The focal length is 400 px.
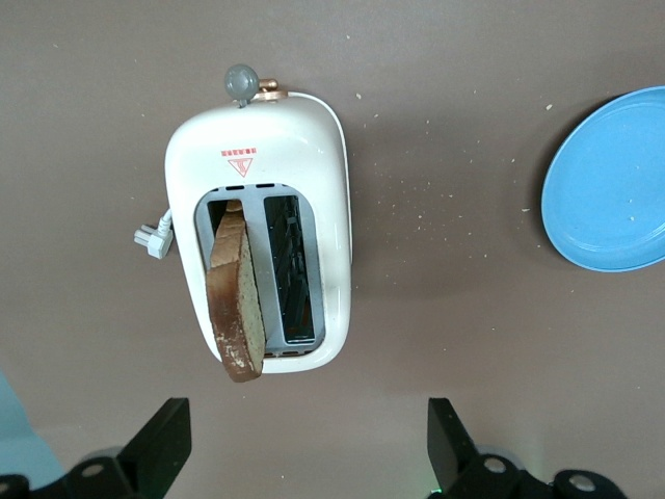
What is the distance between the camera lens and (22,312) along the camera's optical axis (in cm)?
52.0

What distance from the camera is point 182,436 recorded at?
5.66 inches

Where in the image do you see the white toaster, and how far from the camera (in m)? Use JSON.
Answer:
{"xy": [259, 224], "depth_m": 0.300}

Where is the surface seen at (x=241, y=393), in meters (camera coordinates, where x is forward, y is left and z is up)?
(0.571, 0.134, -0.198)

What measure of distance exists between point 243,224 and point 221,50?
0.209 metres

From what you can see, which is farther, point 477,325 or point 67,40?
point 477,325

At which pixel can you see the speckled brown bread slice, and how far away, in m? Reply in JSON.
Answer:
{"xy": [236, 301], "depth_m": 0.249}

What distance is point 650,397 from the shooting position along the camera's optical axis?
0.567 meters

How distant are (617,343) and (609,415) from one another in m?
0.129

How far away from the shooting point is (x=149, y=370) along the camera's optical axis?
21.89 inches

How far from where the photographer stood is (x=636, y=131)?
0.415m

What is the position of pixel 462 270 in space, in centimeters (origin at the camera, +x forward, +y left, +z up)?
(48.8, -15.4, -2.0)

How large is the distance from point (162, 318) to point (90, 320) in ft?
0.316

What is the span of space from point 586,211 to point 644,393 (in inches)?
12.24

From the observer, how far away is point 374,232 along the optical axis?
18.48 inches

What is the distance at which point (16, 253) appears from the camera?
486mm

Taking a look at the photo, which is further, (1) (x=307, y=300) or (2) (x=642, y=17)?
(2) (x=642, y=17)

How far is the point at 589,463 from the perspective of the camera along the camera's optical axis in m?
0.623

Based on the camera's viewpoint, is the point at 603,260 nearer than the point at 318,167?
No
